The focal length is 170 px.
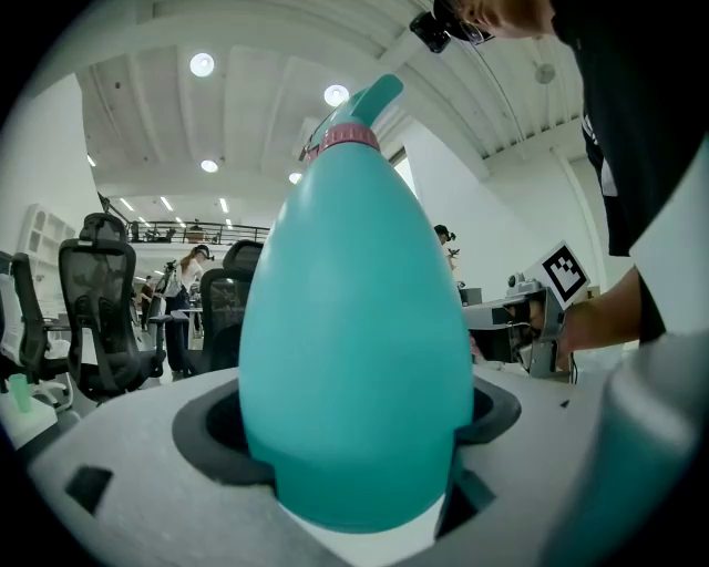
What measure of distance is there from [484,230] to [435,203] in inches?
39.61

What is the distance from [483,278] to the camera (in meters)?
1.948

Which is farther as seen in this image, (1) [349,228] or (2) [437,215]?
(2) [437,215]

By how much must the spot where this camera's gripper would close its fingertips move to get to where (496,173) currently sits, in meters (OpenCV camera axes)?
(1.988, -1.595, 1.566)

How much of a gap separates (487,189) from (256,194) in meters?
6.126

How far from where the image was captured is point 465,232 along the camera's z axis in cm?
216.3

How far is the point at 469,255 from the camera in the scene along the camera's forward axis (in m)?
2.130

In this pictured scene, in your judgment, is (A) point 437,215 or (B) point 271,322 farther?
(A) point 437,215

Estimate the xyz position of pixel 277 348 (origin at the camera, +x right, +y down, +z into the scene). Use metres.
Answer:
(-0.030, 0.026, 0.060)

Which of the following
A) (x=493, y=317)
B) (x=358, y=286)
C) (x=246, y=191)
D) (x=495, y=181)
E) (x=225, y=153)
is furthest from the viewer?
(x=246, y=191)

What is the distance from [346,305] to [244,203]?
6.431 metres

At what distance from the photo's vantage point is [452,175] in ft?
7.384

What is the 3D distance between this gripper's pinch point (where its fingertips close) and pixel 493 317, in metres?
0.162

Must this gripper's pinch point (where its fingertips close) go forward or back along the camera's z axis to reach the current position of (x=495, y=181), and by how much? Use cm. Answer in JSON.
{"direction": "forward", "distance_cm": 160.1}

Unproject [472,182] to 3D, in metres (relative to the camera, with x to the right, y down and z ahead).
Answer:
(1.772, -1.519, 1.995)

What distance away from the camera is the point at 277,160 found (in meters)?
4.102

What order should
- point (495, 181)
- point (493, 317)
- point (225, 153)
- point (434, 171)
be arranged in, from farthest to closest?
point (225, 153) > point (434, 171) > point (495, 181) > point (493, 317)

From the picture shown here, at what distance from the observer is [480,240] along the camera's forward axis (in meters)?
1.992

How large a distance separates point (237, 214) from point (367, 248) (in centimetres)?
654.7

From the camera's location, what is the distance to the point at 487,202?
1.847 meters

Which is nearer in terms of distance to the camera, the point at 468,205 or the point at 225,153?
the point at 468,205

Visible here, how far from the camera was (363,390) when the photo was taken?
0.051m

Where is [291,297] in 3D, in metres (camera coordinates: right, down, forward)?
(-0.025, 0.006, 0.065)

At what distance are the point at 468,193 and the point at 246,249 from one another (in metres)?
2.884

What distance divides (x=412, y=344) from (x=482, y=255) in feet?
8.572

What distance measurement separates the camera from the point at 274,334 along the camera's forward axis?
0.062 meters

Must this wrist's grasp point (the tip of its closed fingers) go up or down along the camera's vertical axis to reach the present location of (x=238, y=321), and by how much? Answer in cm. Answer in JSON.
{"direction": "down", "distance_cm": 13.5}
